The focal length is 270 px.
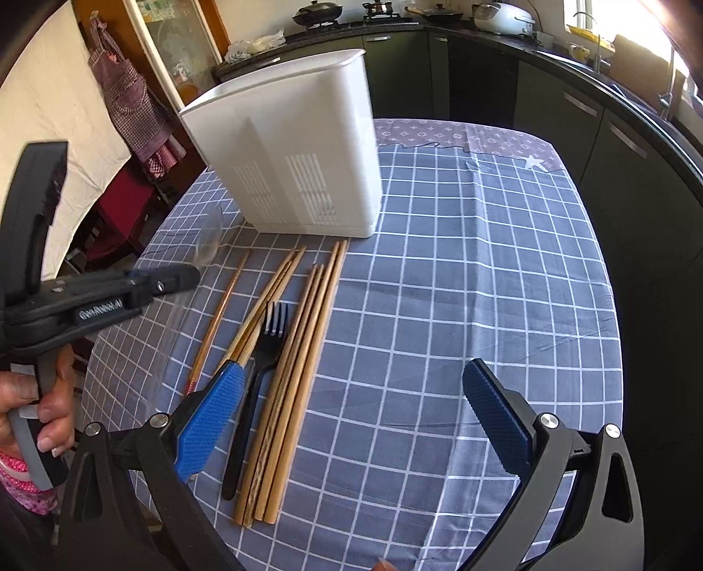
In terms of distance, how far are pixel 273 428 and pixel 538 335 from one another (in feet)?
0.689

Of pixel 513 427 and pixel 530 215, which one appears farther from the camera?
pixel 530 215

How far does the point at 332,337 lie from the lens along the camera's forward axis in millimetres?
205

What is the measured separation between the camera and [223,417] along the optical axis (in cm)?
8.7

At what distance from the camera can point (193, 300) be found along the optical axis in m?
0.254

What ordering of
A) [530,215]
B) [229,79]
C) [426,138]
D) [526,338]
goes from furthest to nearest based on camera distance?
[229,79], [426,138], [530,215], [526,338]

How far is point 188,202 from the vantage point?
14.48 inches

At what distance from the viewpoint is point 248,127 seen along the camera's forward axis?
156mm

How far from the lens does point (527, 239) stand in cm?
21.4

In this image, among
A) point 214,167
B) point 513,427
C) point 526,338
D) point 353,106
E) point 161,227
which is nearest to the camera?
point 513,427

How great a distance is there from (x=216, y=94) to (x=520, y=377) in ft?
1.122

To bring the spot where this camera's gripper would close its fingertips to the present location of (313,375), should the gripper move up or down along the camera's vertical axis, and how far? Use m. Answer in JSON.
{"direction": "down", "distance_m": 0.026}

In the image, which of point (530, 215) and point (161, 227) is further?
point (161, 227)

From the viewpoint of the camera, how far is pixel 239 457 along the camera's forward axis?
164 millimetres

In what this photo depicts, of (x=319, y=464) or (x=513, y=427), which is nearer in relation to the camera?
(x=513, y=427)

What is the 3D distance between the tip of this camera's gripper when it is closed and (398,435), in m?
0.074

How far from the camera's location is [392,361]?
0.187 meters

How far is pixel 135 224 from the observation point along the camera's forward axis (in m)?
1.021

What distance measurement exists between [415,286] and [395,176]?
14.8 centimetres

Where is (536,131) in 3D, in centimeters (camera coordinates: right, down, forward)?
(64.6, -54.5, 64.6)

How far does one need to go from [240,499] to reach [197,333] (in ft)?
0.519

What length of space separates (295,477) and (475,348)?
0.157 metres

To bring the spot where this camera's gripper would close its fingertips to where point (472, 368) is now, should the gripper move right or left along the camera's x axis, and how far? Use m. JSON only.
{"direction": "right", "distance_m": 0.050}

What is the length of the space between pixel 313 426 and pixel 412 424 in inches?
2.70

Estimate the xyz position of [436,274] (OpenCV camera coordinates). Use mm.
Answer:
(71, -12, 214)

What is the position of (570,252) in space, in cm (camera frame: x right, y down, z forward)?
(21.6, -3.6, 19.7)

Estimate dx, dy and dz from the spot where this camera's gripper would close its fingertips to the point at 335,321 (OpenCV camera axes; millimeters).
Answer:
(-12, -12, 82)
